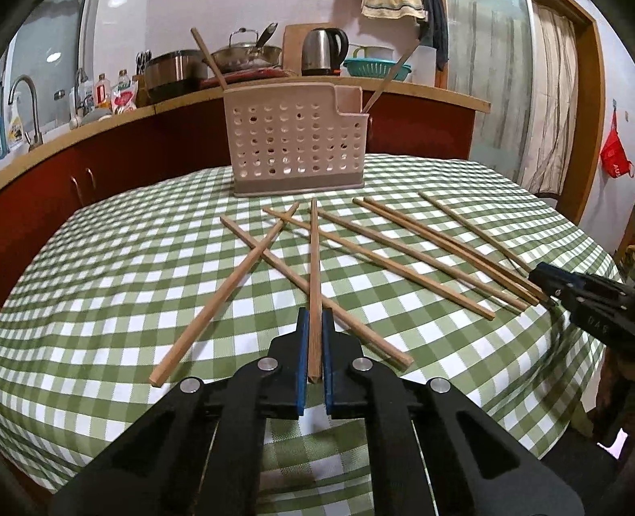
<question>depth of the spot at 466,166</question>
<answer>The spot at 466,166 sits about 50.1 cm away.</answer>
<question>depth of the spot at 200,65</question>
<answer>The spot at 200,65 sits about 73.4 cm away.</answer>
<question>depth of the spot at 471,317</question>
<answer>The spot at 471,317 sits about 15.4 cm away.</answer>
